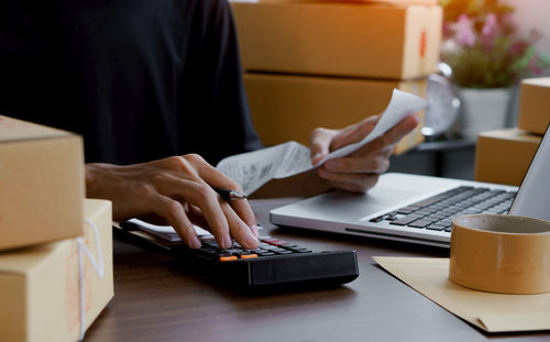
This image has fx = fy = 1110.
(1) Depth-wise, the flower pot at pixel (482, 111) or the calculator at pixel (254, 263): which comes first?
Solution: The closer one is the calculator.
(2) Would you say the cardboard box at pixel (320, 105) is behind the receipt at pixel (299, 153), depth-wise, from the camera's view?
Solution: yes
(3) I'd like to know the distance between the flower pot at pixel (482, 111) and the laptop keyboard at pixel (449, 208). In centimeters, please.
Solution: My estimate is 140 centimeters.
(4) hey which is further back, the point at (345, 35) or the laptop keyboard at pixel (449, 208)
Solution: I'd go with the point at (345, 35).
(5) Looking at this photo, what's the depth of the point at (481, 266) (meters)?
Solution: 0.90 meters from the camera.
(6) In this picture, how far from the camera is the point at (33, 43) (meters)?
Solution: Looks like 1.39 meters.
